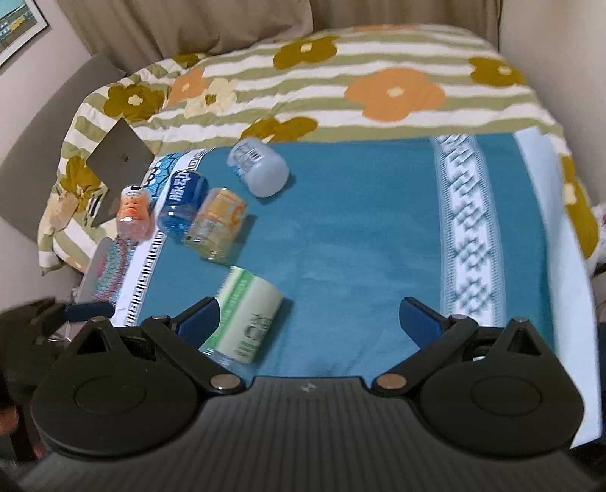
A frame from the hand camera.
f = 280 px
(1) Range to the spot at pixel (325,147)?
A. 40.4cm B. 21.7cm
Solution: A
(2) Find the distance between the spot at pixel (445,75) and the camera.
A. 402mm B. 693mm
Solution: B
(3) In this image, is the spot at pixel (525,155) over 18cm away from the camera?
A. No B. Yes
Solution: B
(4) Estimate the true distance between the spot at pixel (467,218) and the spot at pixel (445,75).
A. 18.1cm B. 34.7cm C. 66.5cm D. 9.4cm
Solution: C
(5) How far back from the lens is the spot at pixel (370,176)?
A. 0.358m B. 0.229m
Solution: A
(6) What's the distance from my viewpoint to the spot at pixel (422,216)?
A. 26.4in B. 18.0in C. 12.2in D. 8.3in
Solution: C
